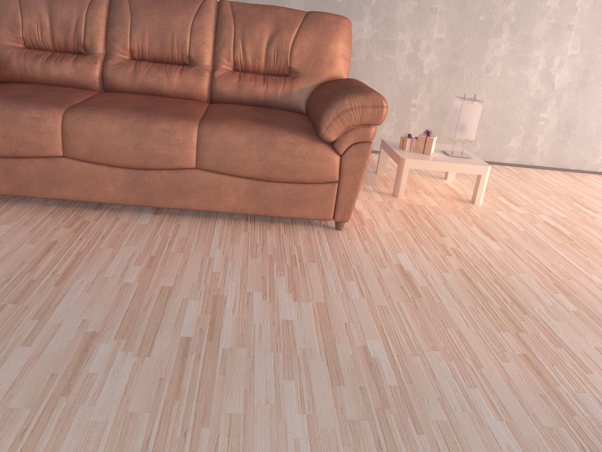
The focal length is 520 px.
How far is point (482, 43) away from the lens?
3.88m

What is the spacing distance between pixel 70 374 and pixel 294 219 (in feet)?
4.60

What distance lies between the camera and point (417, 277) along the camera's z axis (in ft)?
6.87

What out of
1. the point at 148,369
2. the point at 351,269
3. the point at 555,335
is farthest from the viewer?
the point at 351,269

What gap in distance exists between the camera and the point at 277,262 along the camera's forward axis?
6.82 ft

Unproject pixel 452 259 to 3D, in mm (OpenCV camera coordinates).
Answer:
(670, 147, 2308)

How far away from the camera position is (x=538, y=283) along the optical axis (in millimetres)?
2172

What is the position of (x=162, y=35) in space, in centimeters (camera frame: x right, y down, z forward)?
(-72, -100, 272)

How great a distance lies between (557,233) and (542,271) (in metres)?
0.61

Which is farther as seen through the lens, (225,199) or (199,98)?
(199,98)

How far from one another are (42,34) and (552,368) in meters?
2.76

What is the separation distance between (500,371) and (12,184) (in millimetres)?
2060

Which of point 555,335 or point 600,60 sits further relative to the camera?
point 600,60

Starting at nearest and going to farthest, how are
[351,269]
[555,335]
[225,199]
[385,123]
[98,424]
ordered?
1. [98,424]
2. [555,335]
3. [351,269]
4. [225,199]
5. [385,123]

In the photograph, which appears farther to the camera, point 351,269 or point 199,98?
point 199,98

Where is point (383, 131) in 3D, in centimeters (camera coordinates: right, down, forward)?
(64, -74, 407)

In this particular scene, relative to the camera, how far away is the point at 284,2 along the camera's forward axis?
12.0 feet

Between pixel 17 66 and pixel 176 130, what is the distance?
1068mm

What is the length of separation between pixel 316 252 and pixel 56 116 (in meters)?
1.23

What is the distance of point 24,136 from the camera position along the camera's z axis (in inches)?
85.2

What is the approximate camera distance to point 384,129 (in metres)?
4.06

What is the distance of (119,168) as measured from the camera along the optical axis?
227 cm

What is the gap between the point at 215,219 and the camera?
2426 mm
